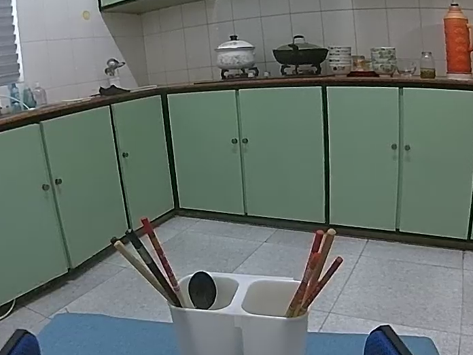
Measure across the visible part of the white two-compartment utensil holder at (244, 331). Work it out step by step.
Physical size ≈ 14.1 cm
Edge pixels: (175, 329), (305, 339)
Size in pixels = √((305 − 175)² + (339 − 329)²) = 130 px
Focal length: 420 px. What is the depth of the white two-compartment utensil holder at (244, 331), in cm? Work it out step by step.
Distance = focal length × physical size ÷ size in pixels = 420 × 14.1 ÷ 130 = 45.6 cm
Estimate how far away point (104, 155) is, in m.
1.987
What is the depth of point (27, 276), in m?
1.663
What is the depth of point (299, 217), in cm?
214.7
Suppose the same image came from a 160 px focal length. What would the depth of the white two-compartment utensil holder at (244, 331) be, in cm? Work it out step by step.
Distance = focal length × physical size ÷ size in pixels = 160 × 14.1 ÷ 130 = 17.4 cm
